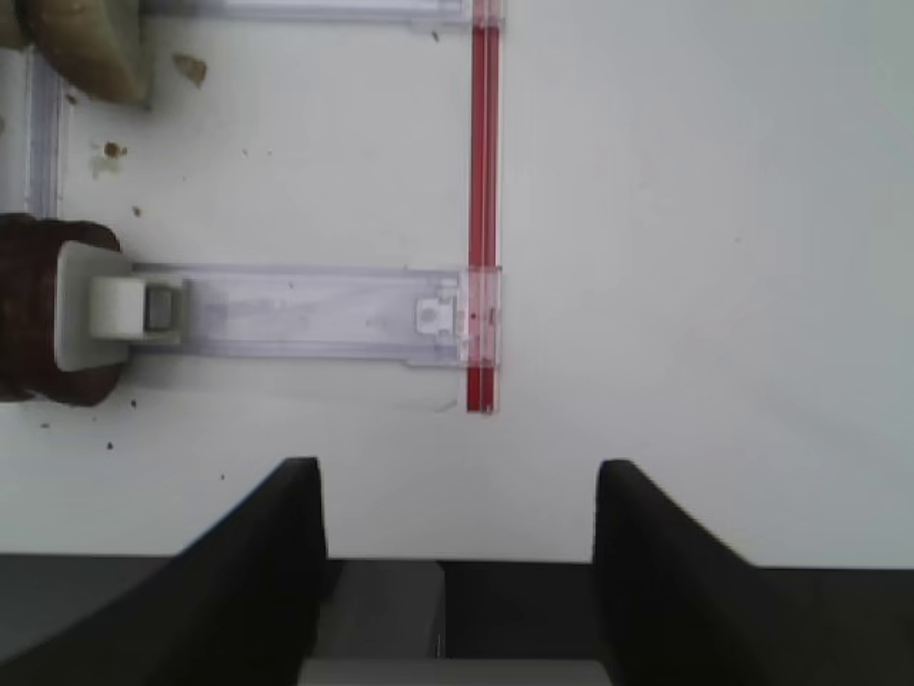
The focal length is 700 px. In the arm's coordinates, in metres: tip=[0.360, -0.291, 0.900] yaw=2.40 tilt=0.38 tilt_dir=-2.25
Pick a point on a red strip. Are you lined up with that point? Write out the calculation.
Red strip: at (487, 35)
Going straight down, the gripper lands at: (465, 408)
Gap right in the picture: about 0.007 m
Gap up in the picture: about 0.142 m
Picture right, in the arm's axes = (cos(yaw), sin(yaw)) = (cos(2.40), sin(2.40)) = (-0.737, 0.675)
Picture up, in the arm's axes = (-sin(yaw), cos(yaw)) = (-0.675, -0.737)
Move = gap right * picture right + gap up * picture up = 0.007 * (-0.737, 0.675) + 0.142 * (-0.675, -0.737) = (-0.101, -0.100) m
Goal = tip + move = (0.360, -0.291) + (-0.101, -0.100) = (0.259, -0.391) m
Distance to move = sqrt((-0.101)^2 + (-0.100)^2) = 0.142 m
Lined up (within 0.02 m)? 0.142 >= 0.02, so no
